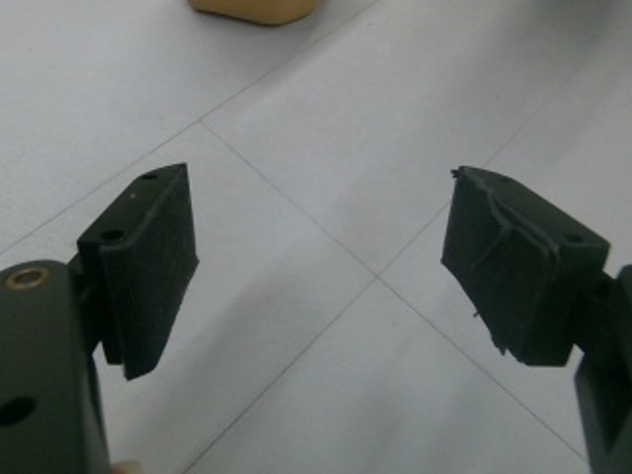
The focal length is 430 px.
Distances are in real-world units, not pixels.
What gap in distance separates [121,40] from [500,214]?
177 millimetres

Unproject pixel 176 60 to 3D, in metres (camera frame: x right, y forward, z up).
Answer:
(-0.061, 0.182, 0.077)

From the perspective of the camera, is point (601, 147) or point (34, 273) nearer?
point (34, 273)

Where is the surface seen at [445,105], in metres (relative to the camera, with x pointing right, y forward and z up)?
(0.054, 0.181, 0.055)

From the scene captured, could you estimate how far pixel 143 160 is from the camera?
15.7cm

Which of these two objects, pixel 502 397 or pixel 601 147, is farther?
pixel 601 147

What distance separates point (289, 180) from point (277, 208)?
1.3cm

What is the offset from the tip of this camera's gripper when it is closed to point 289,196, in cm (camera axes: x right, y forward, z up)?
(-0.9, 4.7, 1.0)

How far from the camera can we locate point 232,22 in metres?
0.195

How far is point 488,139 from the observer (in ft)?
0.573

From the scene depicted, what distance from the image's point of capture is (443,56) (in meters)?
0.195

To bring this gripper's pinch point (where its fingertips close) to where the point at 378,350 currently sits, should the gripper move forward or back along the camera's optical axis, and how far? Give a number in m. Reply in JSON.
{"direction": "forward", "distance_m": 0.024}

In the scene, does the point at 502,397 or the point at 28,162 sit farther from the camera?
the point at 28,162

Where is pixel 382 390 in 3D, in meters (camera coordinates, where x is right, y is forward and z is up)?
(0.019, 0.127, -0.045)

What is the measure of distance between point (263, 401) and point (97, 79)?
0.479 ft

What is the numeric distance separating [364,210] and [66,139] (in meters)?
0.117

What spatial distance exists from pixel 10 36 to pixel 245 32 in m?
0.104

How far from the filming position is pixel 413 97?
18.2 cm

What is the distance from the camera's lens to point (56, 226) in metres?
0.142

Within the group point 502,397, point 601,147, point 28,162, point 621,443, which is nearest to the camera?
point 621,443

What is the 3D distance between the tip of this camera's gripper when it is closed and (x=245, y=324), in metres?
0.045

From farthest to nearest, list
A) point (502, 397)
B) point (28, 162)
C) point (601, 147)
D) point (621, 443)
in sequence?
point (601, 147) > point (28, 162) > point (502, 397) > point (621, 443)

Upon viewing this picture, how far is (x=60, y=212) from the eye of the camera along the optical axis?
0.144 meters

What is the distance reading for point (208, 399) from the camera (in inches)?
4.77

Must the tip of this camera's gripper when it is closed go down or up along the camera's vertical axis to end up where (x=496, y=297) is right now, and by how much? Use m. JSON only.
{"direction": "down", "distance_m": 0.017}

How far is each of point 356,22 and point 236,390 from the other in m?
0.169

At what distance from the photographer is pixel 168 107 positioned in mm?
170
